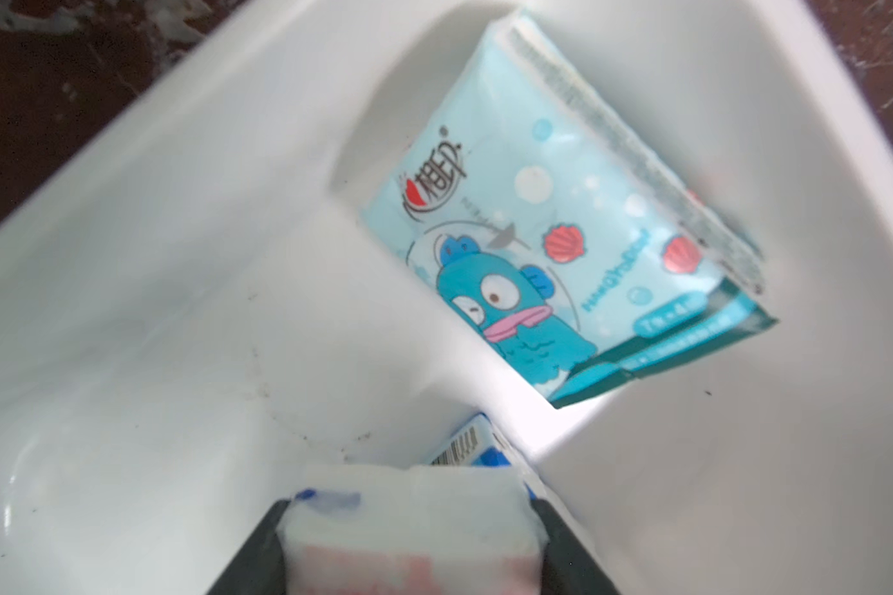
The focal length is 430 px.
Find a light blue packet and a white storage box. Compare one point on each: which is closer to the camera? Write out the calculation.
Light blue packet: at (532, 210), depth ≈ 8.4 cm
White storage box: at (179, 336), depth ≈ 13.3 cm
Compare the depths: 8.4 < 13.3
Closer: light blue packet
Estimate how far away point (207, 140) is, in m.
0.072
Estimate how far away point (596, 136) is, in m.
0.080
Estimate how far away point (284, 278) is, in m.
0.130
